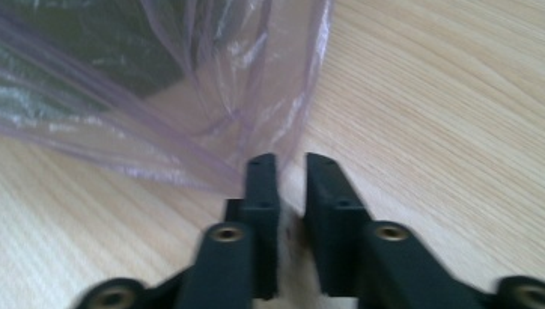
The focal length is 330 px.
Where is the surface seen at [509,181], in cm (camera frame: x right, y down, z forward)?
(9.0, 1.0, 12.7)

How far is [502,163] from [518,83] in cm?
5.2

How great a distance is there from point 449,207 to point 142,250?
10.8 cm

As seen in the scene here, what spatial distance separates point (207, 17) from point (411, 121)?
0.107m

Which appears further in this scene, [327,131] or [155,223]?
[327,131]

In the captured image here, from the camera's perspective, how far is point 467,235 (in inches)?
4.51

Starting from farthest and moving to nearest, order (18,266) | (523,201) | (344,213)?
(523,201) > (18,266) > (344,213)

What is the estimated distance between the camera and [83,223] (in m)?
0.108

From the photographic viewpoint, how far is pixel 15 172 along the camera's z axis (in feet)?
0.383

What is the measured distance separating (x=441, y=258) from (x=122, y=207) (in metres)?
0.109

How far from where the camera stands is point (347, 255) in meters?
0.073

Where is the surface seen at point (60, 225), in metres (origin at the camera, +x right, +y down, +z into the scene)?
(-0.072, 0.024, 0.107)

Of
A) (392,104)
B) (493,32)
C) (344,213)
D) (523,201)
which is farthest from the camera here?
(493,32)

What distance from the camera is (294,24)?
16.7 centimetres

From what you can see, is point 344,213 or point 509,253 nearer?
point 344,213

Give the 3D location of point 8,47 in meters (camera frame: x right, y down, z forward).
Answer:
(-0.111, -0.045, 0.133)

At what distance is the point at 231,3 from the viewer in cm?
16.6

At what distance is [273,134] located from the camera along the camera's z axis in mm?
117

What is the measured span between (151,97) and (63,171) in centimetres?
4.2

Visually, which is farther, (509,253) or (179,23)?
(179,23)

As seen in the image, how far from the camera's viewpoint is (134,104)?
11.9 centimetres

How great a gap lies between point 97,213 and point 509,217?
145mm

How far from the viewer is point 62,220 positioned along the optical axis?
4.26 inches
